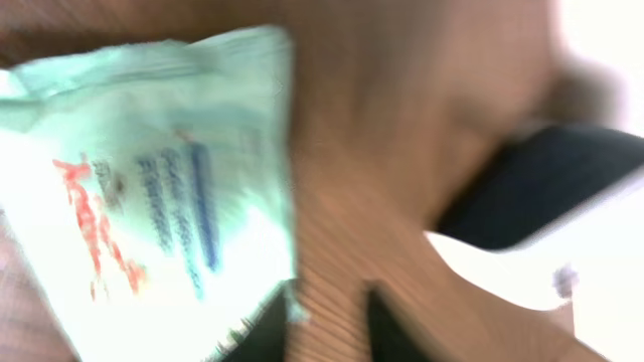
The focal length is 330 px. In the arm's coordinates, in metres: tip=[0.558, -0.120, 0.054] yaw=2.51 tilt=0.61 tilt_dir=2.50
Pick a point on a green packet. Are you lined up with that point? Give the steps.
Green packet: at (146, 190)
Spot straight below the gripper: (269, 239)
Gap right in the image ~ -0.035 m
Gap up in the image ~ 0.033 m
Image right, in the arm's axes = (cos(yaw), sin(yaw)) = (cos(2.51), sin(2.51)) = (-0.807, 0.590)
Image up, in the arm's axes = (-sin(yaw), cos(yaw)) = (-0.590, -0.807)
Move = gap right * image right + gap up * image up = -0.035 * (-0.807, 0.590) + 0.033 * (-0.590, -0.807) = (0.009, -0.047) m
Target = tip + move = (0.558, -0.120) + (0.009, -0.047) = (0.567, -0.167) m
Distance to move = sqrt(0.009**2 + (-0.047)**2) = 0.048 m
Lined up (within 0.02 m)? 0.048 >= 0.02, so no
